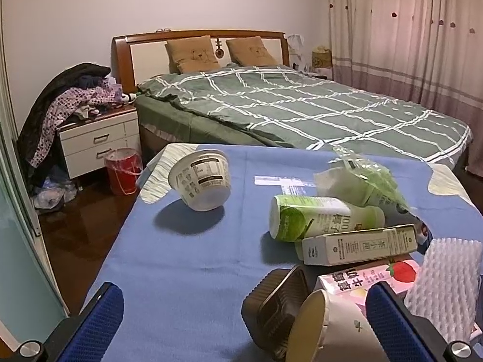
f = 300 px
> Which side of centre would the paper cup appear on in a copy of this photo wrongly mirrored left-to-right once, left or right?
left
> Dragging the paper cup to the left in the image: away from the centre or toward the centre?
toward the centre
